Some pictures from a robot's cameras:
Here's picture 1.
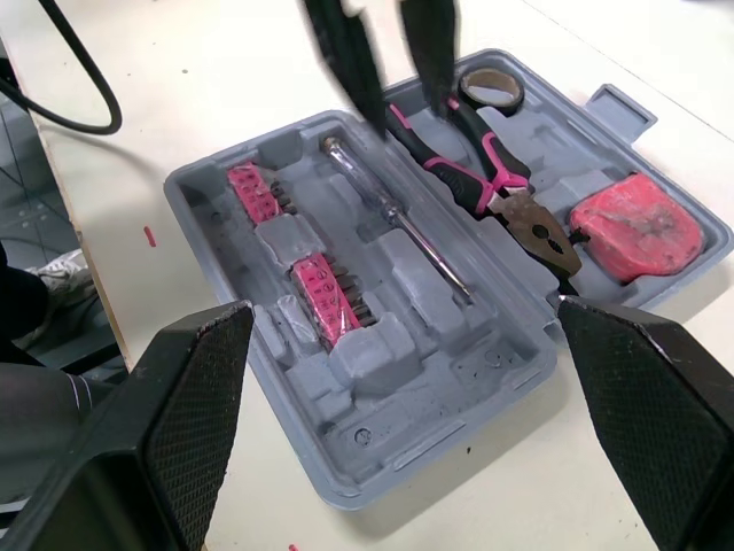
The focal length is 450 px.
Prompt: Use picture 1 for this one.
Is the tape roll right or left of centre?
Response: Right

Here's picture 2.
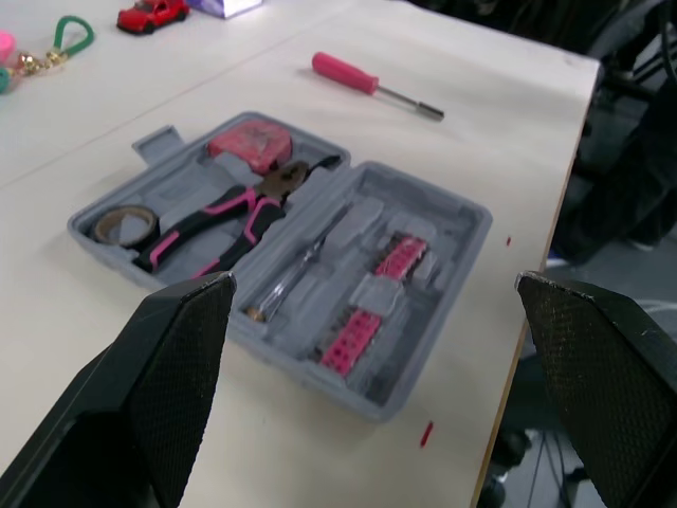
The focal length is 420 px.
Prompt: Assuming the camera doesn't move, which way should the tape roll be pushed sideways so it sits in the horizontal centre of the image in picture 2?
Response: Right

